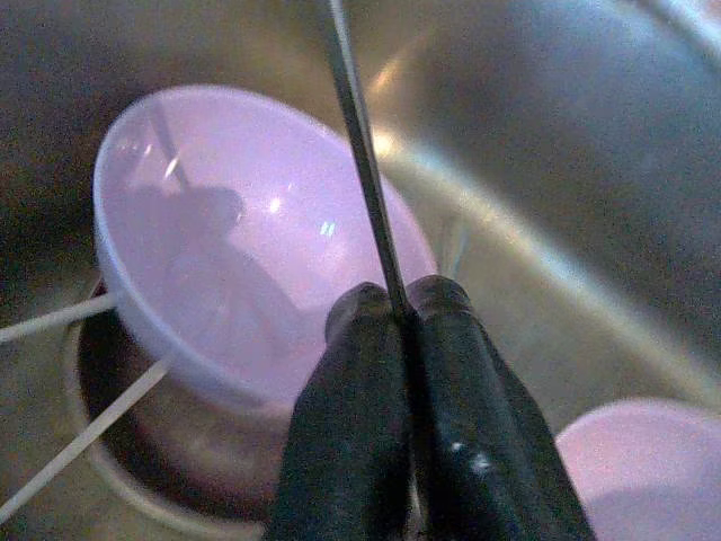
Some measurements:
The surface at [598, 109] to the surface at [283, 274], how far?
17.5 centimetres
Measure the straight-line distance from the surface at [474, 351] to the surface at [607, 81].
20.6 centimetres
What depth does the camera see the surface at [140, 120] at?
16.2 centimetres
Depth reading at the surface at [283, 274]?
19.8 centimetres
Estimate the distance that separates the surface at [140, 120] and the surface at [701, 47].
23.1 centimetres
